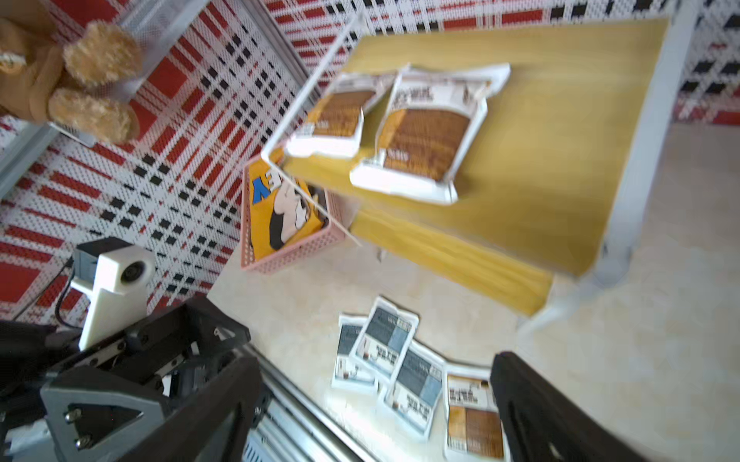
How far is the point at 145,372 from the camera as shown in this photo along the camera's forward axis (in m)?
0.25

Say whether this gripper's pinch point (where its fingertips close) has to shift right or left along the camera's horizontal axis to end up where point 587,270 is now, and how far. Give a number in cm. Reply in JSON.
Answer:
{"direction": "right", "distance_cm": 11.9}

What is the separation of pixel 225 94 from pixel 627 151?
2.744ft

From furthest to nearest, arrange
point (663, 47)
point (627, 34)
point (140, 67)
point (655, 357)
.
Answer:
point (140, 67) > point (655, 357) > point (627, 34) > point (663, 47)

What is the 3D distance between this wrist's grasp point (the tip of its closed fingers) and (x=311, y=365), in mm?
511

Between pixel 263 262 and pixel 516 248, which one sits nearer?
pixel 516 248

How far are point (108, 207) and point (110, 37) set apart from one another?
34.6 cm

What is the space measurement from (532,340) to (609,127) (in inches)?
13.92

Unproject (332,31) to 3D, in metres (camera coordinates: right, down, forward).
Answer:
(-0.104, -0.480, 0.681)

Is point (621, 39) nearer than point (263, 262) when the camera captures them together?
Yes

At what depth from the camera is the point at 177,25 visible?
0.53 m

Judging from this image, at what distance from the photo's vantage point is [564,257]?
5.95 inches

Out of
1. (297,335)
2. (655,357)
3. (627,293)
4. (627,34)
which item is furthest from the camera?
(297,335)

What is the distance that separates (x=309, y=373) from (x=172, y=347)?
31.8 cm

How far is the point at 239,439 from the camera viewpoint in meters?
0.09

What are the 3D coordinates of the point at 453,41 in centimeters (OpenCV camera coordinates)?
(8.3, -17.7, 26.4)

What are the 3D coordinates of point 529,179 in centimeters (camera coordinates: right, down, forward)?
(10.8, -3.1, 17.8)

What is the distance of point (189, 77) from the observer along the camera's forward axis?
63.1 centimetres

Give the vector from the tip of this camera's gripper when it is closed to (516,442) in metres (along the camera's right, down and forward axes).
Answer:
(0.047, 0.016, -0.010)

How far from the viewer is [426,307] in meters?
0.50

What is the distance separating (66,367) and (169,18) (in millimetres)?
644

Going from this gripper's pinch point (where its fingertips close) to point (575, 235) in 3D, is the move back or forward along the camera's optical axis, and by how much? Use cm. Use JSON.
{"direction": "forward", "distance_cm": 5.9}

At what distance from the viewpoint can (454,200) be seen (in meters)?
0.19

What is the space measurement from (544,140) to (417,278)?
14.92 inches

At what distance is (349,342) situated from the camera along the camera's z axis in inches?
20.16

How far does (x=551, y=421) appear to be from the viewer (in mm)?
70
